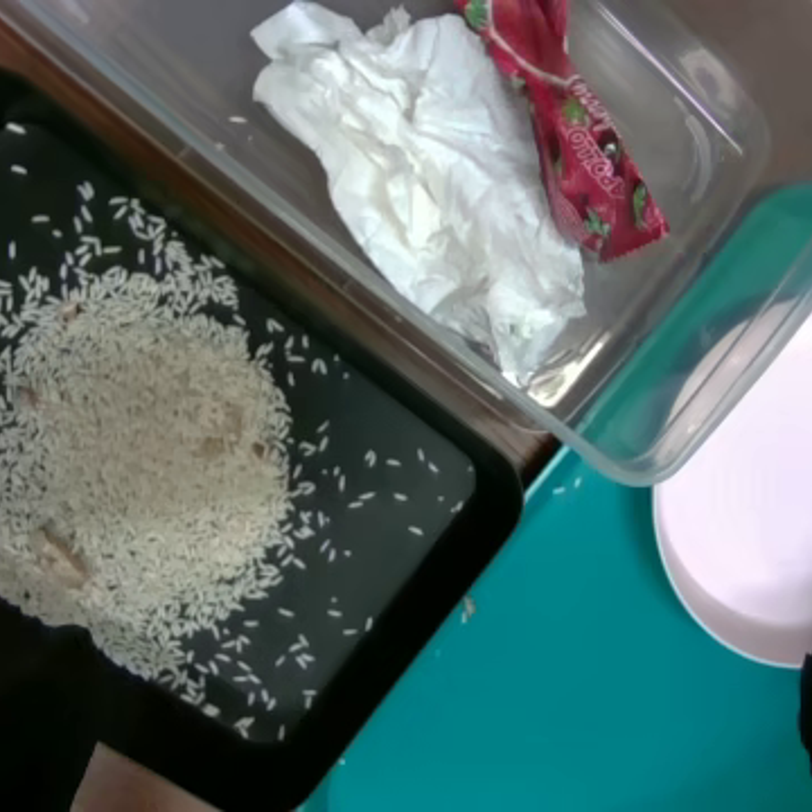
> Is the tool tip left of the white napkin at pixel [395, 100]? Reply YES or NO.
NO
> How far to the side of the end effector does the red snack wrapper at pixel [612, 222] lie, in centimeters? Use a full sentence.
The left-right offset of the red snack wrapper at pixel [612, 222] with respect to the end effector is 6 cm to the right.
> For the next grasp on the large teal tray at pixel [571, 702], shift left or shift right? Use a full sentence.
Aligning the TCP with the large teal tray at pixel [571, 702] requires a shift to the right.
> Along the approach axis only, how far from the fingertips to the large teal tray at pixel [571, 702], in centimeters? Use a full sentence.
Depth-wise, along the approach, the large teal tray at pixel [571, 702] lies in front of the fingers by 19 cm.
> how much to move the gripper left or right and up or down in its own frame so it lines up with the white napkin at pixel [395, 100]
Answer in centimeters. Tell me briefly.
It's 2 cm to the left and 5 cm up.
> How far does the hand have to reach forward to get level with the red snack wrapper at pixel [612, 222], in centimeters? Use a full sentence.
Measured along the approach axis, the fingertips are short of the red snack wrapper at pixel [612, 222] by 22 cm.
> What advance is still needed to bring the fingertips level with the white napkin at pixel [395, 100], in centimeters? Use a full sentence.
Depth-wise, along the approach, the white napkin at pixel [395, 100] lies in front of the fingers by 24 cm.
